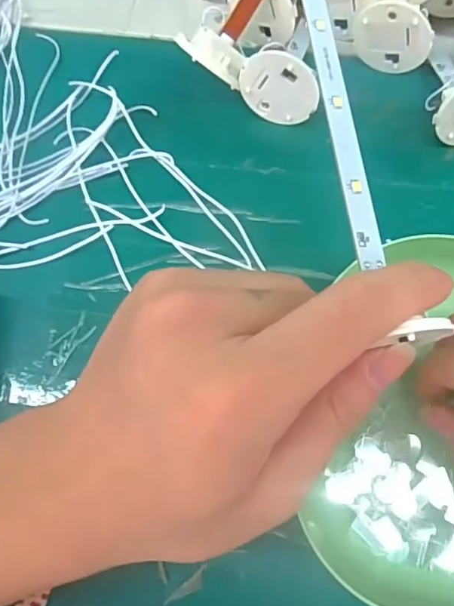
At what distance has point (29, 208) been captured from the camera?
0.270 meters

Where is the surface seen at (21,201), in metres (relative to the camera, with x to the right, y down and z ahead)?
(-0.098, -0.050, 0.268)

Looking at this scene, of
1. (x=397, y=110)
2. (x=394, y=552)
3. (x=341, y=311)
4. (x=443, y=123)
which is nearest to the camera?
(x=341, y=311)

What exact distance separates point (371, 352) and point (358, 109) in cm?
15.8

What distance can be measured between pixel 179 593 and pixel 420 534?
0.098m

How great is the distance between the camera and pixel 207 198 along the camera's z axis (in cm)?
25.4

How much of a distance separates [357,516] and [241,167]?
0.169m

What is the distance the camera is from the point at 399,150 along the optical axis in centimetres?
24.6

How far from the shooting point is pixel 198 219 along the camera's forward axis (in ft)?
0.832

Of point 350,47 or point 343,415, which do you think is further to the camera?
point 350,47

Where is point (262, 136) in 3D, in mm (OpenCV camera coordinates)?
(19, -85, 260)

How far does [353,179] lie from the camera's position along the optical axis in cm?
16.8

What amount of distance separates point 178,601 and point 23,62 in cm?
27.8

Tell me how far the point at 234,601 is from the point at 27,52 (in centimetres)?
29.2

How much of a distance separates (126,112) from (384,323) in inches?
7.75

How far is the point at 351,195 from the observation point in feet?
0.547

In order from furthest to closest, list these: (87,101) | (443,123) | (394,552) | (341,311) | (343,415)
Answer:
1. (87,101)
2. (443,123)
3. (394,552)
4. (343,415)
5. (341,311)

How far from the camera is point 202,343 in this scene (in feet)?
0.437

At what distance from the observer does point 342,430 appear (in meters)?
0.152

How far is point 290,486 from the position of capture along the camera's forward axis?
14.8 cm

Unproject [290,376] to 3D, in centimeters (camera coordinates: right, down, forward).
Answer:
(1.6, 1.8, 12.6)

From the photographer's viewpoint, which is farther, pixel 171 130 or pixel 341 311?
pixel 171 130

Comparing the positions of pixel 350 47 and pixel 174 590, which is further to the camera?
pixel 350 47
